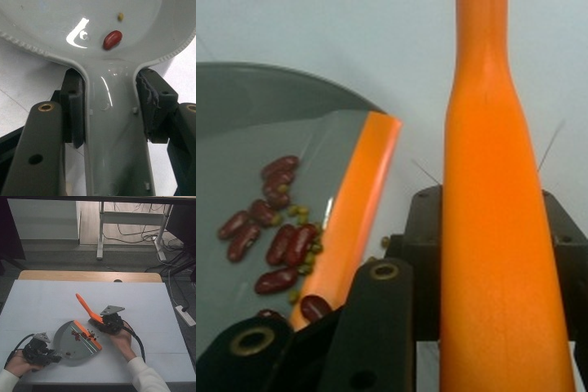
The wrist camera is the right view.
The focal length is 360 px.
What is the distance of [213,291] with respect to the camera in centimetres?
15.1

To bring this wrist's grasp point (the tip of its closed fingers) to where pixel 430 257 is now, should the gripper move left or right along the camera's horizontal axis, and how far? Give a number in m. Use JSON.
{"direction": "left", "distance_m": 0.018}

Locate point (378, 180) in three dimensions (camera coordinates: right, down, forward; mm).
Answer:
(-6, -7, 168)

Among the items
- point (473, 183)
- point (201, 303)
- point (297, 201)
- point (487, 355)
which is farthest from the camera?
point (297, 201)

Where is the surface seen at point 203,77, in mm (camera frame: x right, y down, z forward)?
(-90, -57, 187)

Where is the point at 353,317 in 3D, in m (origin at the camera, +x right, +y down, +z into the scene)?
(-0.006, 0.020, 0.061)

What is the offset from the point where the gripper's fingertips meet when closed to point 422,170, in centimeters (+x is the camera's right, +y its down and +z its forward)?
(-1.2, -1.9, 6.1)

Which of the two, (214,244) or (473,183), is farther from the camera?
(214,244)

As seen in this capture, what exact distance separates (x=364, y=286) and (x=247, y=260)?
0.103 m

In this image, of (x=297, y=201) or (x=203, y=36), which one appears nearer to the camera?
(x=297, y=201)

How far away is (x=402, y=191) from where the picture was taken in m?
0.165

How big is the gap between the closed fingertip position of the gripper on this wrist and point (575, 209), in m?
0.066

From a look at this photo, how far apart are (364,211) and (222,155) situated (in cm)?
8.4

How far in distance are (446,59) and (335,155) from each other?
0.095m

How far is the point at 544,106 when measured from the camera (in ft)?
0.608

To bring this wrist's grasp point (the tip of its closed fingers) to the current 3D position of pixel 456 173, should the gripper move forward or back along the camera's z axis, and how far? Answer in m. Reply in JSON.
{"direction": "back", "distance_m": 0.025}

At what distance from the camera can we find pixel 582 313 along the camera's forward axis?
6.9 centimetres

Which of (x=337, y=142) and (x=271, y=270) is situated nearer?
(x=271, y=270)

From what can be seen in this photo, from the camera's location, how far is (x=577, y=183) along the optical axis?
0.508 feet

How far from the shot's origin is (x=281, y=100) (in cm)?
19.7

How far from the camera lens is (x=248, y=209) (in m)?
0.171

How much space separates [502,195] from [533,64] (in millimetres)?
163

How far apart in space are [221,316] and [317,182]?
6.6cm

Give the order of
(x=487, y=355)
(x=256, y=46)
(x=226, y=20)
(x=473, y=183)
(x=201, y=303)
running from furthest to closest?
(x=226, y=20)
(x=256, y=46)
(x=201, y=303)
(x=473, y=183)
(x=487, y=355)

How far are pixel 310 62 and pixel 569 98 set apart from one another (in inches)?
6.16

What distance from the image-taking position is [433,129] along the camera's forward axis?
18.5cm

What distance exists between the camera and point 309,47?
23.8 cm
